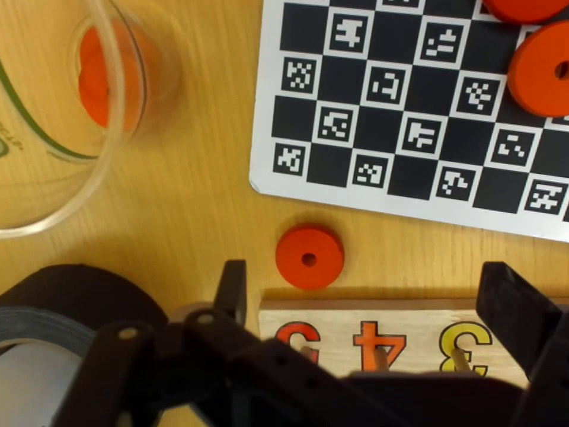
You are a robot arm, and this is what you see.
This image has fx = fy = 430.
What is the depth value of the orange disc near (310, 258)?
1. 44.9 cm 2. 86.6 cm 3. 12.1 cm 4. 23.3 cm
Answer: 4
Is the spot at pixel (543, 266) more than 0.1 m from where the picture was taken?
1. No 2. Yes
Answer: 2
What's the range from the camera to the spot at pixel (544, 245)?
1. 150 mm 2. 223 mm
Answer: 2
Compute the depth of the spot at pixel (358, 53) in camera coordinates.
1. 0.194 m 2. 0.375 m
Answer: 1
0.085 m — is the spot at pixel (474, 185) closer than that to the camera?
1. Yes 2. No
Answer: 2
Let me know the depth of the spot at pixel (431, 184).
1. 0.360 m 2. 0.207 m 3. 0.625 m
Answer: 2
